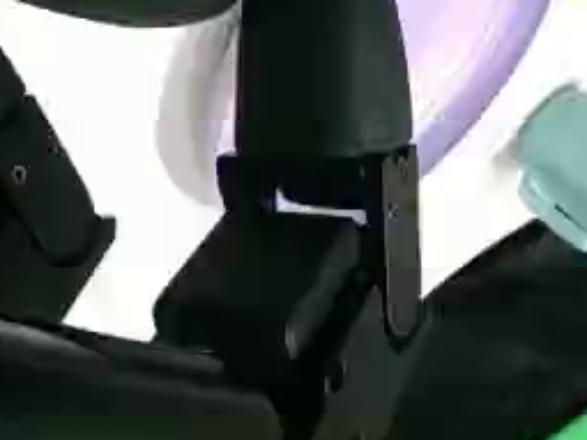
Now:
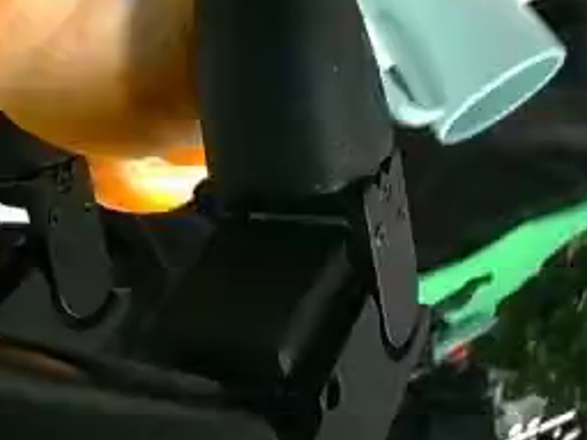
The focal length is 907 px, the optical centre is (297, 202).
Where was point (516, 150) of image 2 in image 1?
out of view
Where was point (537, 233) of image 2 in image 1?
out of view
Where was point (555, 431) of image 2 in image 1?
out of view
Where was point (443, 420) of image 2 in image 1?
out of view
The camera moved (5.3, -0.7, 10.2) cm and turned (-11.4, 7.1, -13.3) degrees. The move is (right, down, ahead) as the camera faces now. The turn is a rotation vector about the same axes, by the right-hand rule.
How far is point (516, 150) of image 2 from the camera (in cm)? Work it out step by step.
In image 1: out of view, so can't triangulate
Depth ≈ 103.5 cm
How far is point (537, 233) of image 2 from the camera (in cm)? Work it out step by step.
In image 1: out of view, so can't triangulate
Depth ≈ 110.5 cm
